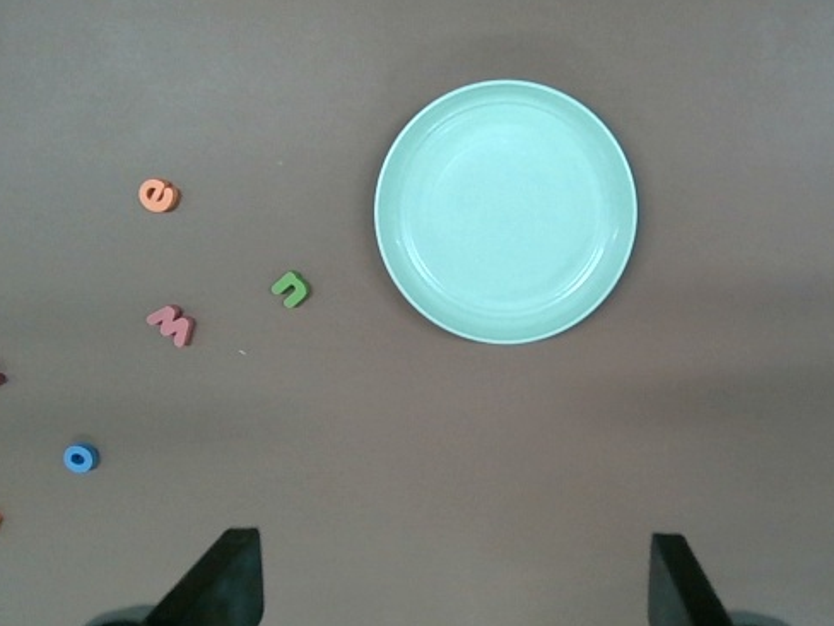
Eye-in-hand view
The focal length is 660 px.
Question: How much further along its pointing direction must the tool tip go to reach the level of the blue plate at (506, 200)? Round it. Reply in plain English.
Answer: The axial distance from the jaws to the blue plate at (506, 200) is 37 centimeters.

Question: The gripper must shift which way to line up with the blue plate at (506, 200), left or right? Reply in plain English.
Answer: To center on the blue plate at (506, 200), the arm must translate right.

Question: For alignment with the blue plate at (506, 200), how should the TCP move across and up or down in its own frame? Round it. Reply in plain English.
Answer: In the tool frame, pointing the fingers straight at the blue plate at (506, 200) calls for a shift of 2 centimeters to the right and 10 centimeters up.

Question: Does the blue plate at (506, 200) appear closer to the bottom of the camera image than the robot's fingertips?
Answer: No.

